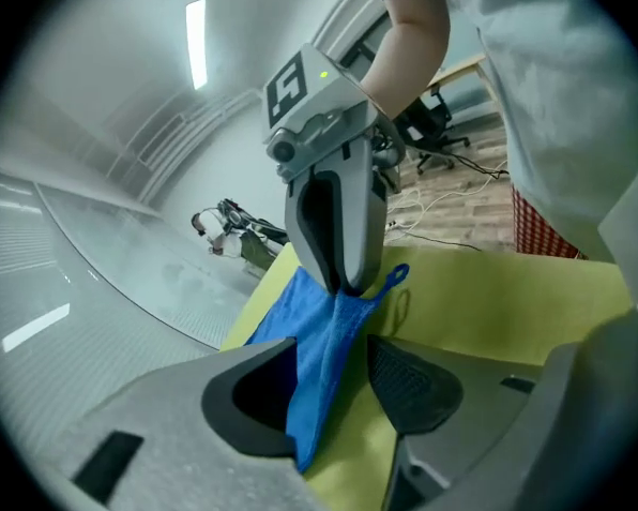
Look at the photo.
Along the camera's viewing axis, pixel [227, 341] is 52 centimeters out.
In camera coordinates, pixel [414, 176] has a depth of 157 centimeters.
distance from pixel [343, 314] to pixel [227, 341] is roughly 61 centimeters
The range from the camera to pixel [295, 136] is 11 centimeters.
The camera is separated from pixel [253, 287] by 223 centimeters.
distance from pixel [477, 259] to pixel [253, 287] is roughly 243 centimeters
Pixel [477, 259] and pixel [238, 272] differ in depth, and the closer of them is pixel [477, 259].
